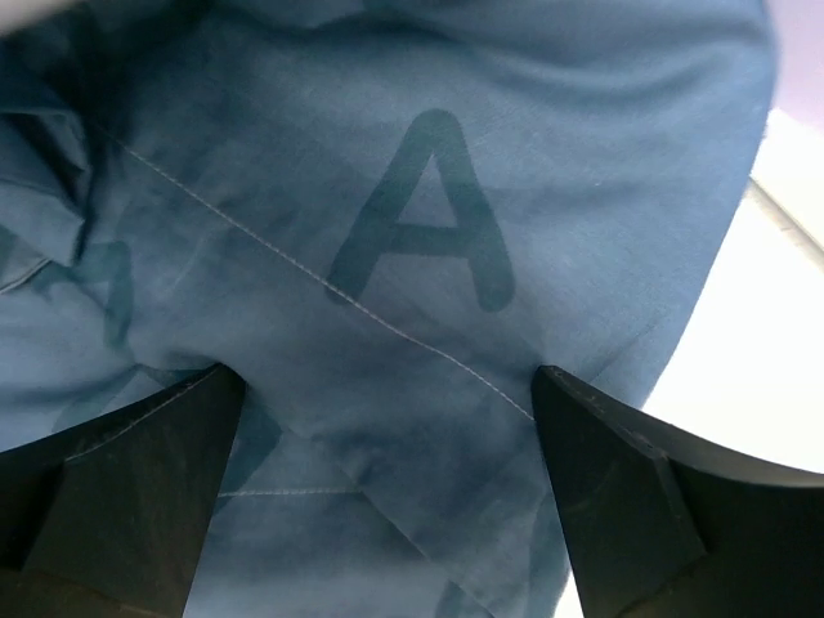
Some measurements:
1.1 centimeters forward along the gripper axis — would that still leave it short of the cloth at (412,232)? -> Yes.
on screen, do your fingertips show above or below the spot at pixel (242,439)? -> Above.
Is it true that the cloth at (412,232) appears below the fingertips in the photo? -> No.
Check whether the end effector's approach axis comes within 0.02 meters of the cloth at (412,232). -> No.
